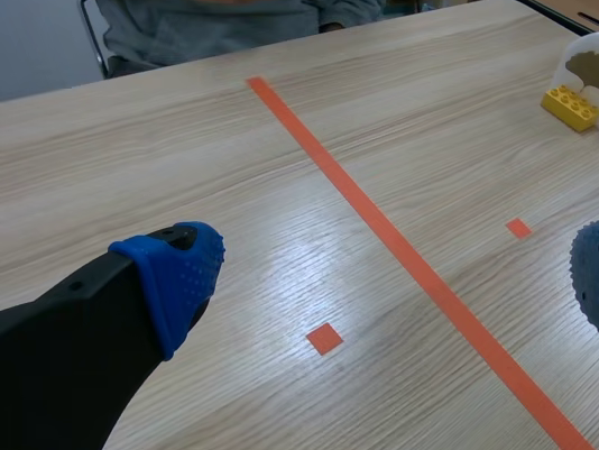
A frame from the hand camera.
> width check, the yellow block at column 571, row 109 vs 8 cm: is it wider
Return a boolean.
False
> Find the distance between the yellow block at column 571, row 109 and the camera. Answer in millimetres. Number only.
516
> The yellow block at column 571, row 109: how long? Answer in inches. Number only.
2.7
